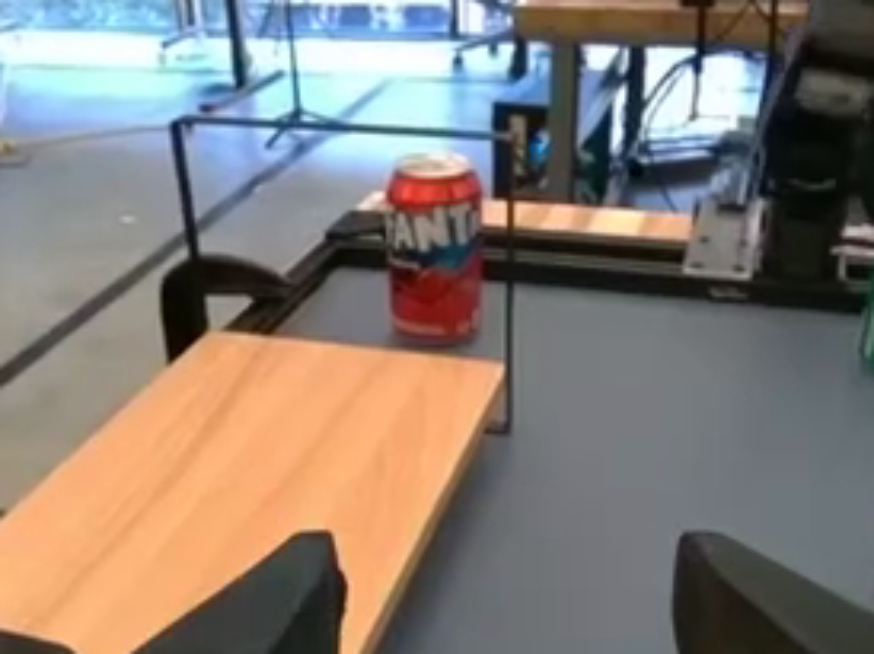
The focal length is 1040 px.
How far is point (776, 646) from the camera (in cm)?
8.1
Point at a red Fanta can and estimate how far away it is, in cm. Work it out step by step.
Pixel: (435, 186)
Opposite edges: (387, 248), (480, 248)
Span in the image = 480 - 387 = 93 px
Real span ≈ 6.3 cm
Distance from the camera = focal length · real span / span in the image = 1040 · 6.3 / 93 = 70.5 cm
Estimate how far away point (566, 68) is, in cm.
200.6
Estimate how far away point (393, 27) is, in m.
4.449
